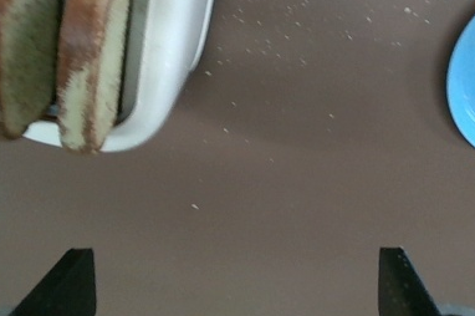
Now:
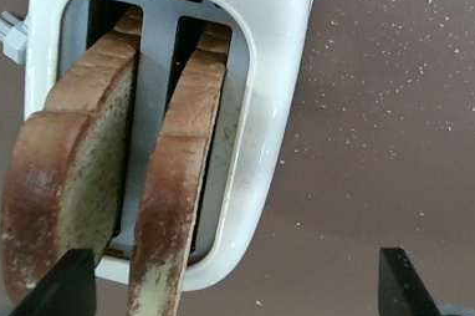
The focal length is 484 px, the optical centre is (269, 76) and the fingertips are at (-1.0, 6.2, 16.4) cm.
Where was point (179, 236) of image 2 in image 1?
[93, 47]
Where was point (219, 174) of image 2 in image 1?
[136, 43]
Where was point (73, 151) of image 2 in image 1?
out of view
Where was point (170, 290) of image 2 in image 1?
[89, 95]
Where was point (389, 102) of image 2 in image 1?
[297, 15]
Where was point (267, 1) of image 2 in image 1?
out of view
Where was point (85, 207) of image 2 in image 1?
[23, 52]
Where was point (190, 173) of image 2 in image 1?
[100, 3]
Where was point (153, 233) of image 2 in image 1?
[71, 44]
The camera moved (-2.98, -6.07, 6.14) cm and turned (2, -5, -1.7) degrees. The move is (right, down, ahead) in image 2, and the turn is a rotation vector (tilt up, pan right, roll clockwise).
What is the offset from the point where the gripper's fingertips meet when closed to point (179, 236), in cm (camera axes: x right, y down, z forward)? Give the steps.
Match in image 1: (93, 47)
Lens distortion: small
Corrected for the turn = (93, 47) rotated by (-2, 5, 1.7) degrees = (140, 60)
Parallax in y = 60 - 236 = -176 px
Pixels from centre = 60 - 76 = -16 px
Depth = (focal length × move down - pixels from centre × move ahead) / parallax = (484 × (-6.07) - (-16) × 6.14) / (-176) = (-2937.88 - (-98.24)) / (-176) = -2839.64 / (-176) = 16.1 cm
Right of the camera = (x - centre x) × depth / focal length = (179 - 269) × 16.1 / 484 = -3.0 cm
Down from the camera = (y - centre y) × depth / focal length = (236 - 76) × 16.1 / 484 = 5.3 cm
From the fingertips = (right, down, depth) - fingertips = (-3.0, 5.3, 16.1) - (-1.0, 6.2, 16.4) = (-2.0, -0.9, -0.3) cm
Between the fingers? yes
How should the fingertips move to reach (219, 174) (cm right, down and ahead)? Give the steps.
Match in image 1: (136, 43)
Lens distortion: small
Corrected for the turn = (136, 43) rotated by (-2, 5, 1.7) degrees = (181, 57)
Parallax in y = 57 - 174 = -117 px
Pixels from centre = 57 - 76 = -19 px
Depth = (focal length × move down - pixels from centre × move ahead) / parallax = (484 × (-6.07) - (-19) × 6.14) / (-117) = (-2937.88 - (-116.66)) / (-117) = -2821.22 / (-117) = 24.1 cm
Right of the camera = (x - centre x) × depth / focal length = (219 - 269) × 24.1 / 484 = -2.5 cm
Down from the camera = (y - centre y) × depth / focal length = (174 - 76) × 24.1 / 484 = 4.9 cm
From the fingertips = (right, down, depth) - fingertips = (-2.5, 4.9, 24.1) - (-1.0, 6.2, 16.4) = (-1.5, -1.3, 7.7) cm
Between the fingers? no
